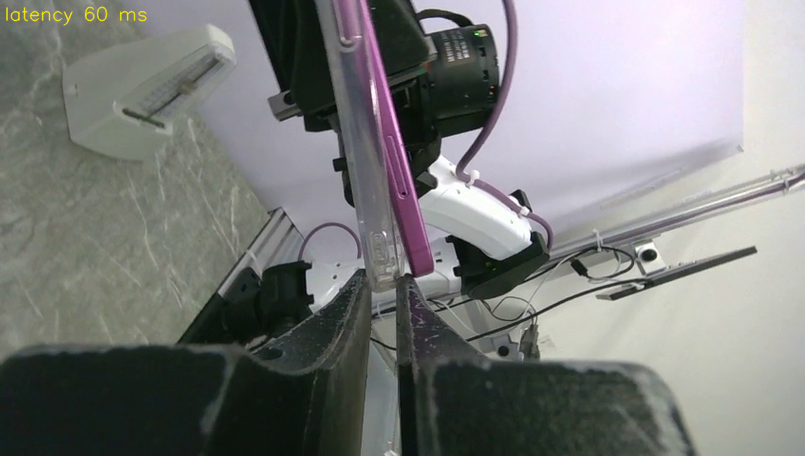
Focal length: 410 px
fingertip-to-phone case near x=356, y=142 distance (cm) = 5
